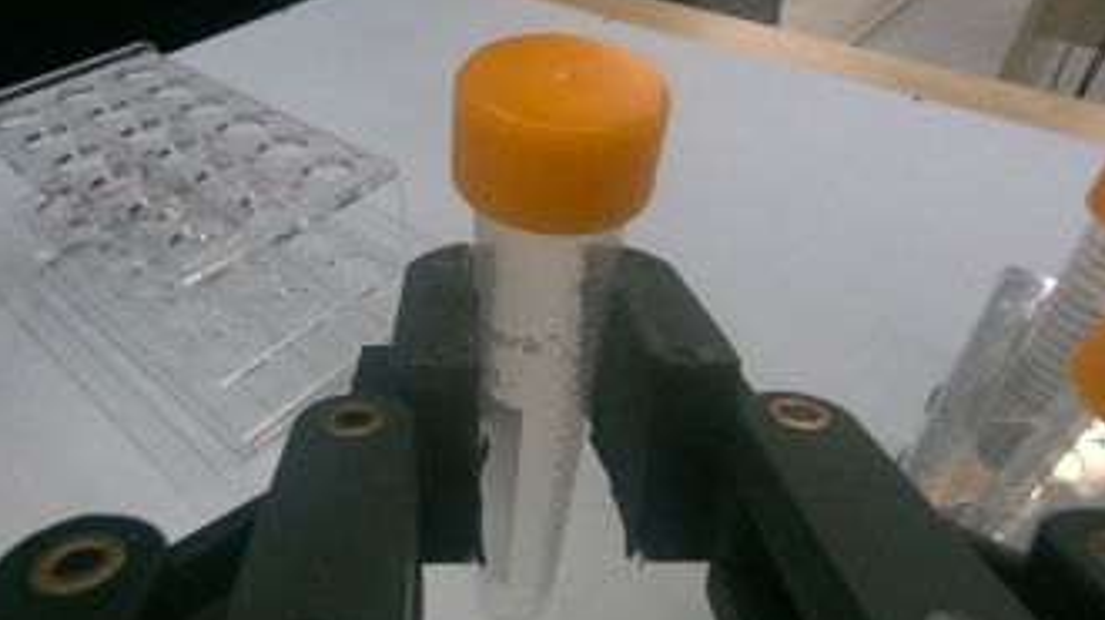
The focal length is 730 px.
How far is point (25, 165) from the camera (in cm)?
24.4
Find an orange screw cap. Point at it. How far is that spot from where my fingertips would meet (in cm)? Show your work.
Where the fingertips would meet: at (539, 357), depth: about 11.2 cm
Orange screw cap: at (560, 129), depth: about 6.4 cm
Ahead = object depth - fingertip depth = 6.4 - 11.2 = -4.8 cm
Right of the fingertips: about -0.2 cm
Down from the fingertips: about -2.3 cm
Straight-line distance = sqrt(ahead^2 + right^2 + down^2) = sqrt((-4.8)^2 + (-0.2)^2 + (-2.3)^2) = 5.3 cm
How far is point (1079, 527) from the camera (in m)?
0.060
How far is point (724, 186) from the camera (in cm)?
34.1
